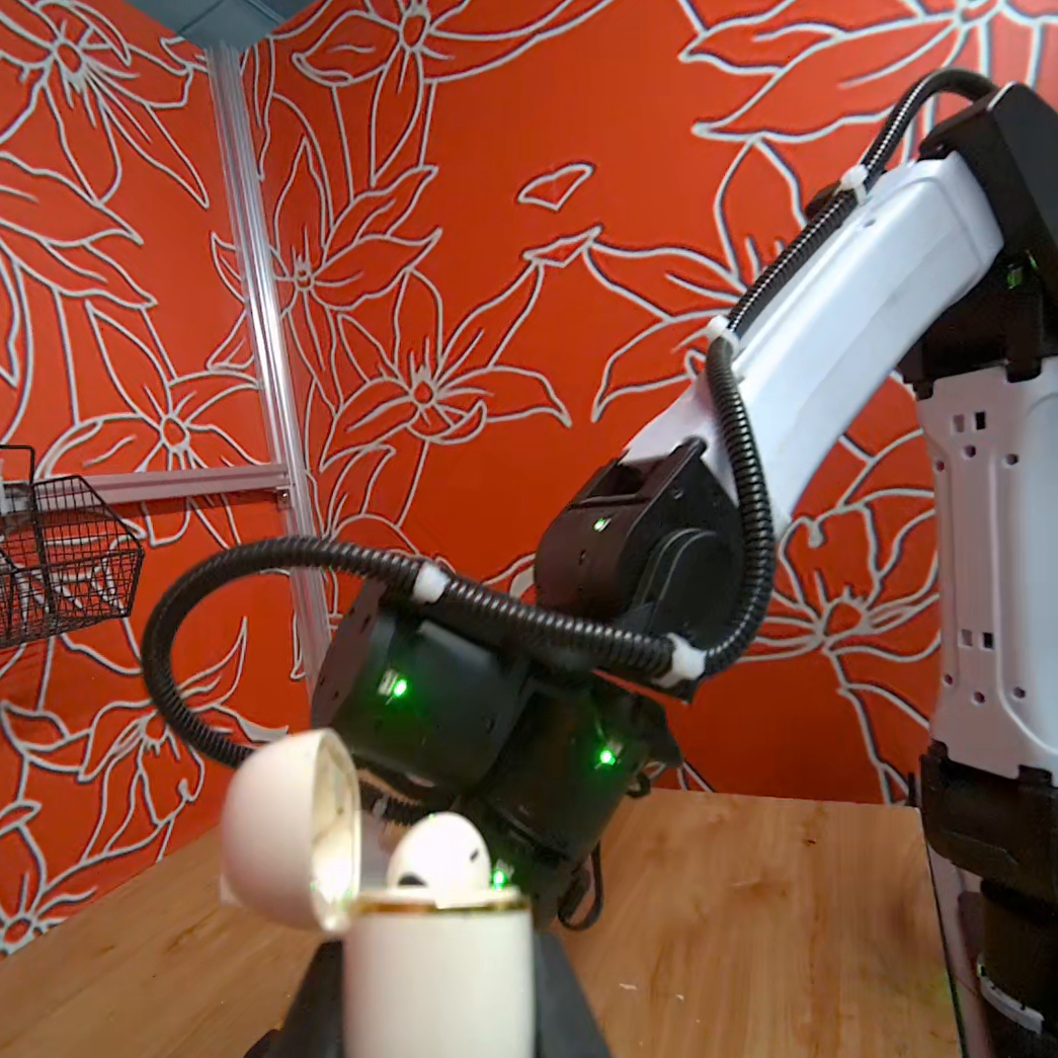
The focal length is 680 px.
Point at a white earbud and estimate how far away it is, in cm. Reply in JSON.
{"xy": [438, 858], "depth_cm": 7.9}
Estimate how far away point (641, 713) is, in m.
0.263
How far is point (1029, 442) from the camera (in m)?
0.319
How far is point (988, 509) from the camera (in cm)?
33.8
